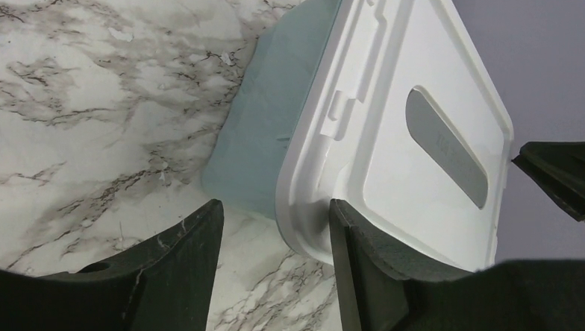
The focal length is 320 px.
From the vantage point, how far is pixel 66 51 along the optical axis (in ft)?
0.691

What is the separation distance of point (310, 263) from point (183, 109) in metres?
0.218

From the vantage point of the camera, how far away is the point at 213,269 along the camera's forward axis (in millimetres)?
124

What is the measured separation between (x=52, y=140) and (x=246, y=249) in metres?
0.178

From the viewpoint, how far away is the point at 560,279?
33 mm

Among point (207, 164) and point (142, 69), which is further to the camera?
point (207, 164)

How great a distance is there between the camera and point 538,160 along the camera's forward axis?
1.034ft

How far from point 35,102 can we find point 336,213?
7.96 inches

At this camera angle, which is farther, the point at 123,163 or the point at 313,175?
the point at 123,163

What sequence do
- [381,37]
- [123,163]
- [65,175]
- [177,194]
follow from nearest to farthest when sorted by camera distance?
[381,37] < [65,175] < [123,163] < [177,194]

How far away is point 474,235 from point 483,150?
77 millimetres

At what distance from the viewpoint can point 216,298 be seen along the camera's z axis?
28.7 cm

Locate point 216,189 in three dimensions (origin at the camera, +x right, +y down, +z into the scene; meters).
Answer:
(-0.059, 0.019, 0.253)

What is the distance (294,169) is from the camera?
0.149 metres

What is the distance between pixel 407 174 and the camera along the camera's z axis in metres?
0.200

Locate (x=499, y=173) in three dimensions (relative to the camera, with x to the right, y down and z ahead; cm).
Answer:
(21.2, 0.8, 32.7)

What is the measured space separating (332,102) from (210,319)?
0.748 ft

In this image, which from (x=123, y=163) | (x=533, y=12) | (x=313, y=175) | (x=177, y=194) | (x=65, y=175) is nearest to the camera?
(x=313, y=175)

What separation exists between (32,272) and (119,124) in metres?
0.108

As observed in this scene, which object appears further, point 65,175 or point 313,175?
point 65,175

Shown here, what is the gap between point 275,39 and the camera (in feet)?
0.891

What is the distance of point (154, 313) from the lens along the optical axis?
0.230 feet

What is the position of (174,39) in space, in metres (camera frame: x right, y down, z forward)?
(-0.095, -0.101, 0.259)
